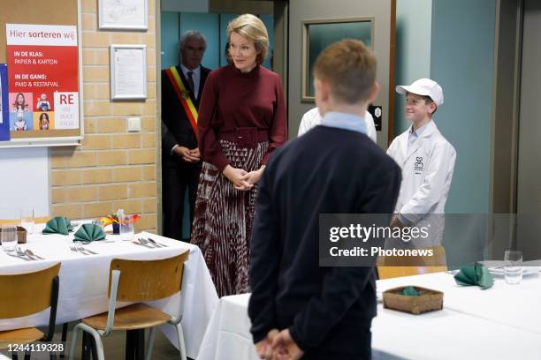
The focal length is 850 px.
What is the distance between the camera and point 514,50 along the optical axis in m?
6.06

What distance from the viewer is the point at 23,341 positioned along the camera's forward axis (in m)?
3.54

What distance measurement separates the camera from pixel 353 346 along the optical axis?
2.02m

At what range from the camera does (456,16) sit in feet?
19.7

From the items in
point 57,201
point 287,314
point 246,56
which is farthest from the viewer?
point 57,201

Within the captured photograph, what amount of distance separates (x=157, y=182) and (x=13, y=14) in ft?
4.85

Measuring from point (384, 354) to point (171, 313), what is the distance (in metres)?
1.90

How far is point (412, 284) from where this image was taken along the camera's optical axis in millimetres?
3191

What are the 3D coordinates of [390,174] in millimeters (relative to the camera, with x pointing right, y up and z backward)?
(278, 13, -1977)

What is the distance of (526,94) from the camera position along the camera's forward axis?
237 inches

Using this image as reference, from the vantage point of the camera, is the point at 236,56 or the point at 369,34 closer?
the point at 236,56

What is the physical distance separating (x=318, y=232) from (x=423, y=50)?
4.12m

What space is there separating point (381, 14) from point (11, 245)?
10.0 feet

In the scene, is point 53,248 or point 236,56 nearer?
point 53,248

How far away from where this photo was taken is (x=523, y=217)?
6.06 meters

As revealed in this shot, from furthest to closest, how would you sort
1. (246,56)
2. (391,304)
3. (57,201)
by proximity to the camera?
(57,201), (246,56), (391,304)

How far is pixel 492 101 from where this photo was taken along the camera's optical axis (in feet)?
19.9

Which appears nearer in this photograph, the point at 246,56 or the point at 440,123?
the point at 246,56

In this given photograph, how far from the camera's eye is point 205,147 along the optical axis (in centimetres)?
483

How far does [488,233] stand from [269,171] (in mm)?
4567

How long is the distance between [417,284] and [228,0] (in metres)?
5.10

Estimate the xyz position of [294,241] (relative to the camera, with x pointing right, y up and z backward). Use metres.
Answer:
(0.06, -0.15, -2.06)

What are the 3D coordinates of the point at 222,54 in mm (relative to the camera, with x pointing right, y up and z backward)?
(-456, 1193, -8055)
